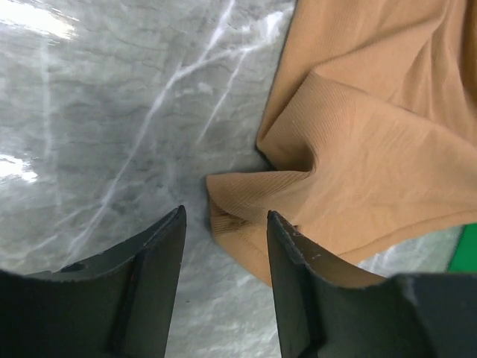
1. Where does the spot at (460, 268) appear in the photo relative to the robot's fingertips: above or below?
In the photo, the spot at (460, 268) is below the robot's fingertips.
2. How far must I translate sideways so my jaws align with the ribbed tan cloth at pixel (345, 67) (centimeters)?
8 centimeters right.
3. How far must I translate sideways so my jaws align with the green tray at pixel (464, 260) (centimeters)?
31 centimeters right.
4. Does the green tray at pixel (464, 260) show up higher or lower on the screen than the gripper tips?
The green tray at pixel (464, 260) is lower in the picture.
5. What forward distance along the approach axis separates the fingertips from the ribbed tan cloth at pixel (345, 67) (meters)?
0.10 meters forward.
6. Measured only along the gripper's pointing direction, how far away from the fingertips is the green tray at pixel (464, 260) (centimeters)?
9 centimeters or so.
